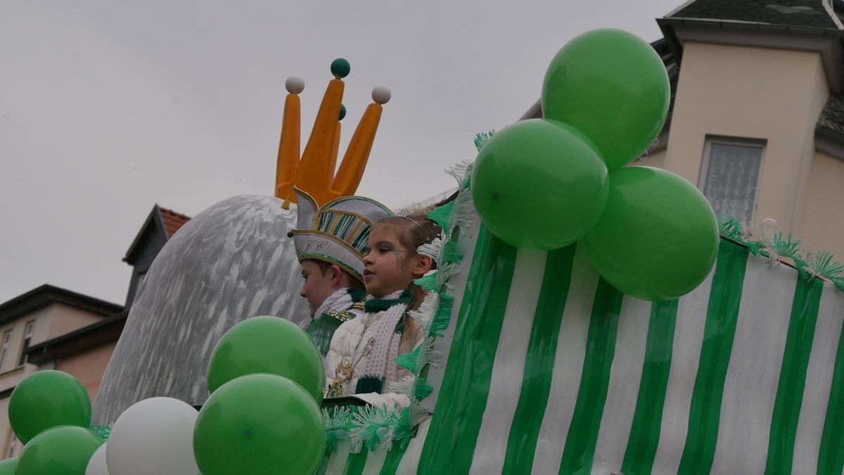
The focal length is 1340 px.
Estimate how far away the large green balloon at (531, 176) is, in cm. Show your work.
Edge pixels: (470, 186), (609, 185)
True size ≈ 31.2 cm
Apparent size = √((609 - 470)² + (186 - 185)²) = 139 px
Distance from the camera = focal length × true size / apparent size = 1340 × 31.2 / 139 = 300.8 cm
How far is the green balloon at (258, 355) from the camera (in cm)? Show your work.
Edge pixels: (208, 366), (324, 366)
True size ≈ 30.4 cm
Apparent size = 324 - 208 = 116 px
Distance from the camera = focal length × true size / apparent size = 1340 × 30.4 / 116 = 351.2 cm
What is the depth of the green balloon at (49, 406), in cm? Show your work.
Edge pixels: (8, 406), (91, 407)
True size ≈ 28.6 cm
Apparent size = √((91 - 8)² + (407 - 406)²) = 83 px
Distance from the camera = focal length × true size / apparent size = 1340 × 28.6 / 83 = 461.7 cm
